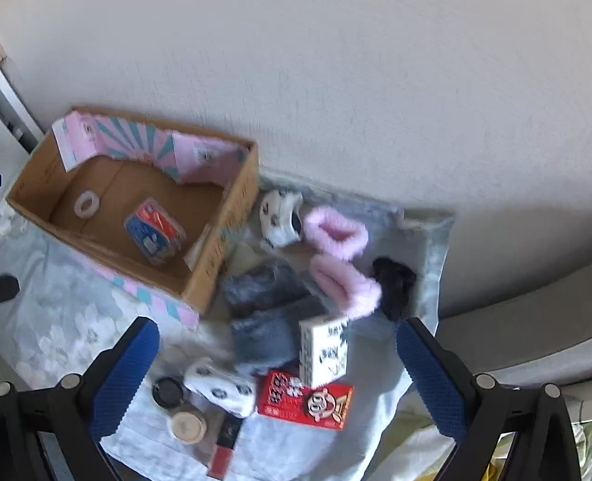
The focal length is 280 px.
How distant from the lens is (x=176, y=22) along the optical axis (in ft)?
0.585

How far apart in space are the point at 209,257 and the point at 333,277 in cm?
11.9

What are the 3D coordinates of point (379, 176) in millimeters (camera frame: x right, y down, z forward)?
(88, -66, 284)

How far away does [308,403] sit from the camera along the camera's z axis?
23.7 centimetres

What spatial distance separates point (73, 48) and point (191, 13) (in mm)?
191

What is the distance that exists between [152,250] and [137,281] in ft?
0.287

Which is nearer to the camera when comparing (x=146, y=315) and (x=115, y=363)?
(x=115, y=363)

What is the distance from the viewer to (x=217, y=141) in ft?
0.896

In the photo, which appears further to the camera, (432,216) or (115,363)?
(432,216)

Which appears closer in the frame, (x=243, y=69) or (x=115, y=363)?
(x=115, y=363)

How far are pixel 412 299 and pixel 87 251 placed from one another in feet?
1.086

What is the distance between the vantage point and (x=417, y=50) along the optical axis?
161 mm

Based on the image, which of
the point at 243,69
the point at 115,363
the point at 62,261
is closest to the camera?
the point at 115,363

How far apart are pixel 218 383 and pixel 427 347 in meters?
0.218

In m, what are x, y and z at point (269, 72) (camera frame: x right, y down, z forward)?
(-0.021, -0.145, 0.213)

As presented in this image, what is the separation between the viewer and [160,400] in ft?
0.801

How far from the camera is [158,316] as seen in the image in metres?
0.288

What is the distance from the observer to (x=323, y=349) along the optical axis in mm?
234

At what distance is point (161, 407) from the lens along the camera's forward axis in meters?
0.247

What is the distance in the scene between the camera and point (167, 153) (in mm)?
309

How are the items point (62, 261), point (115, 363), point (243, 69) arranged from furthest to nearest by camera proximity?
point (62, 261) > point (243, 69) > point (115, 363)

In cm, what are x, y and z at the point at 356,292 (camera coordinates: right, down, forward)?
(5.5, 4.7, 25.0)

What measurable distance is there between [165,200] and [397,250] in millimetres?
301
